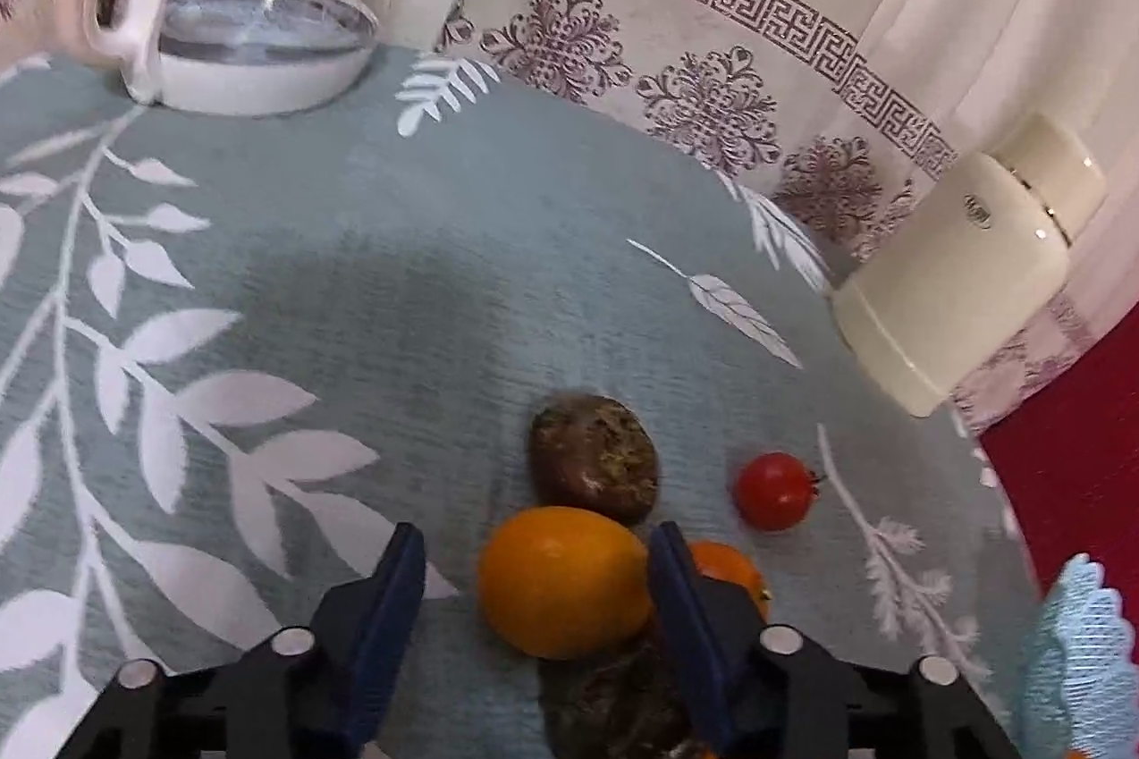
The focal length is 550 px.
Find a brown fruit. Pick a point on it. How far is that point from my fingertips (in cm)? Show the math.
Where the fingertips would meet: at (531, 543), depth ~ 13.1 cm
Brown fruit: at (594, 459), depth ~ 15.1 cm
Ahead = object depth - fingertip depth = 15.1 - 13.1 = 2.0 cm
Right of the fingertips ~ 1.7 cm
Down from the fingertips ~ -1.8 cm
Total distance = sqrt(ahead**2 + right**2 + down**2) = sqrt(2.0**2 + 1.7**2 + (-1.8)**2) = 3.2 cm
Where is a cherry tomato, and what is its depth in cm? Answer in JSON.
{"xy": [776, 491], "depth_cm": 18.0}
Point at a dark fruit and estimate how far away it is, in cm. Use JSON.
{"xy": [620, 717], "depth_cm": 9.7}
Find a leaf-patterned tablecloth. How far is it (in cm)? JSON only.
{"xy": [181, 315], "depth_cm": 13.9}
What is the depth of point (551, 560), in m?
0.11
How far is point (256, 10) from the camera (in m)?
0.21
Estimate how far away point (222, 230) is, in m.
0.17
